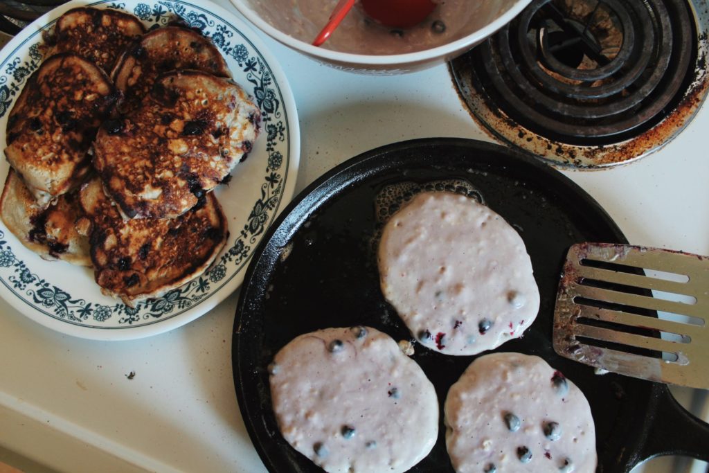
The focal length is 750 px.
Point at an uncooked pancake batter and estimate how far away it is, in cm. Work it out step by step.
Location: (457, 274)
Edges: (401, 209), (512, 336)
Size in pixels = sqrt((512 - 401)^2 + (336 - 209)^2) = 169 px
Actual size ≈ 11.9 cm
Distance = focal length * actual size / size in pixels = 750 * 11.9 / 169 = 52.8 cm
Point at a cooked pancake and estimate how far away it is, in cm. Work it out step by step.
Location: (176, 145)
Edges: (109, 194), (244, 92)
Size in pixels = sqrt((244 - 109)^2 + (194 - 92)^2) = 169 px
Actual size ≈ 12.0 cm
Distance = focal length * actual size / size in pixels = 750 * 12.0 / 169 = 53.3 cm
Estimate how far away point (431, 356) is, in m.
0.528
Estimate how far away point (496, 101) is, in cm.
54.8
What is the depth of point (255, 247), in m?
0.539
